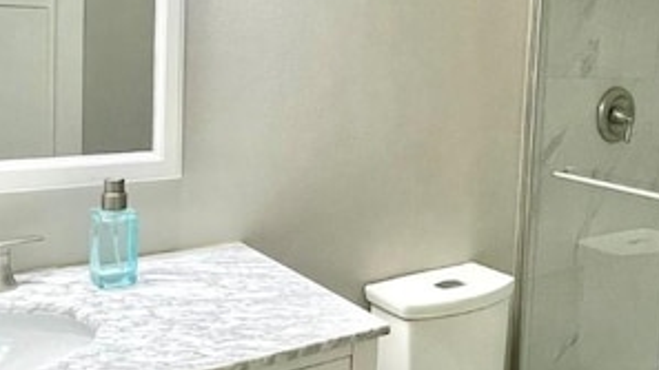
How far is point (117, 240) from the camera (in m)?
1.312
